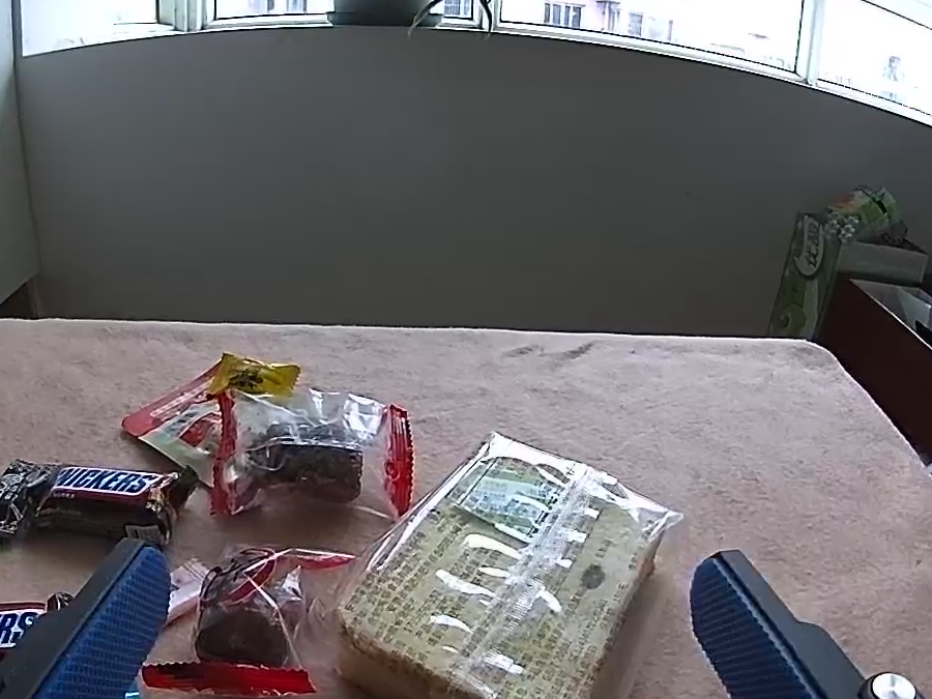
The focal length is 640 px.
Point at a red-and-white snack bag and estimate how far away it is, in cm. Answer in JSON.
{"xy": [319, 445], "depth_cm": 24.7}
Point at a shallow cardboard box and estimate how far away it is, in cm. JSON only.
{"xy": [883, 319], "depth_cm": 62.5}
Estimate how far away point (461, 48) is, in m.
0.693
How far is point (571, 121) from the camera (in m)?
0.739
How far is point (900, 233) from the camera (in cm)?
72.6
